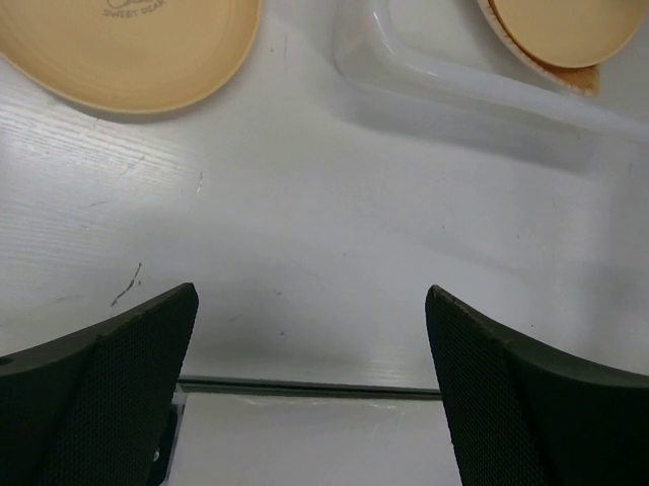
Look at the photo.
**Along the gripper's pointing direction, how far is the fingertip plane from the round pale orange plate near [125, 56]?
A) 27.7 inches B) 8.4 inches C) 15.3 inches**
B

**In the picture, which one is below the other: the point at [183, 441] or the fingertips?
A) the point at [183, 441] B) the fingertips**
A

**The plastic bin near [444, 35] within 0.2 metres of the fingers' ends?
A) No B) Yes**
A

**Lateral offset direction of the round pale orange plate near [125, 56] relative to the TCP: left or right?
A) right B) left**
B

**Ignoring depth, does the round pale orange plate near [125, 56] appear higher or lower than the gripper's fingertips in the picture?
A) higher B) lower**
A

